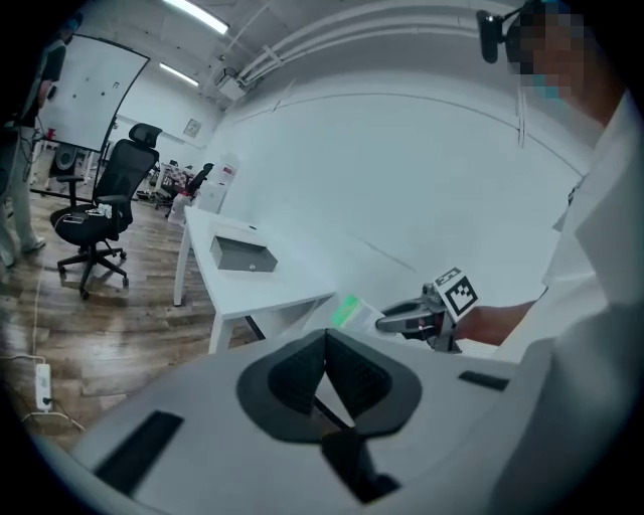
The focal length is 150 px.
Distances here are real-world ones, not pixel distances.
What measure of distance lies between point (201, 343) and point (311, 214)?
1.149 meters

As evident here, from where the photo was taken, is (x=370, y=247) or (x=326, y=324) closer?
(x=370, y=247)

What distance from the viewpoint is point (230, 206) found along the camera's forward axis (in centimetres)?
161.5

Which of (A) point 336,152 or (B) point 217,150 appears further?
(B) point 217,150

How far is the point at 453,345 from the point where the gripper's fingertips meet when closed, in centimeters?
29.3

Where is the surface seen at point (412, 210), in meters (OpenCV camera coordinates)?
(0.432, -0.218, 0.654)

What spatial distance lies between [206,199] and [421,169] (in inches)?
88.38

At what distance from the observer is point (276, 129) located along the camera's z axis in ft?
4.522

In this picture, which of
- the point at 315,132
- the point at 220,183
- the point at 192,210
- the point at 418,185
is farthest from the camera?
the point at 220,183

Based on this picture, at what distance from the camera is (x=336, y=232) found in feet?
2.800

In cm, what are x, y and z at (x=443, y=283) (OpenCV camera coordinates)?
(21.7, 4.9, 22.9)

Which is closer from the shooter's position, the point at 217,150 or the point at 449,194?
the point at 449,194

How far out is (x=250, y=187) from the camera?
4.693 ft

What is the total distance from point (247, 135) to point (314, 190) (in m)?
1.945

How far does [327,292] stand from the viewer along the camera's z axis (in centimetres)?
74.2

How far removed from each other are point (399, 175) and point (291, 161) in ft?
2.911

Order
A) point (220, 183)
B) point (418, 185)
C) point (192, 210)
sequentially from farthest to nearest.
point (220, 183) → point (192, 210) → point (418, 185)

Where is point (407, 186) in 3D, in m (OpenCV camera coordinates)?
(0.429, -0.352, 0.673)

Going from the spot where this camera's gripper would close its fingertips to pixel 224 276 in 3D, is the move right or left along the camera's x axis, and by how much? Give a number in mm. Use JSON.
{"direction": "left", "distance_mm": 314}

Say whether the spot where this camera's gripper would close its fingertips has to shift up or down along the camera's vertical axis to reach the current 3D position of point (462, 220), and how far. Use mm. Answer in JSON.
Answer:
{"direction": "up", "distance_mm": 212}

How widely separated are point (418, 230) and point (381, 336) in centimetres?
57.0

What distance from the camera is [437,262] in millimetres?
579

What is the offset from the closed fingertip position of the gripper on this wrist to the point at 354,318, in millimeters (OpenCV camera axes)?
(54, 67, 165)

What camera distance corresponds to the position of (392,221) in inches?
27.53

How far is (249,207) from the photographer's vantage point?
1.380 meters

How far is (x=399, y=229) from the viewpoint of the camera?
0.678 metres

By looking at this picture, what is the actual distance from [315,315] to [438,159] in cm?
110.2
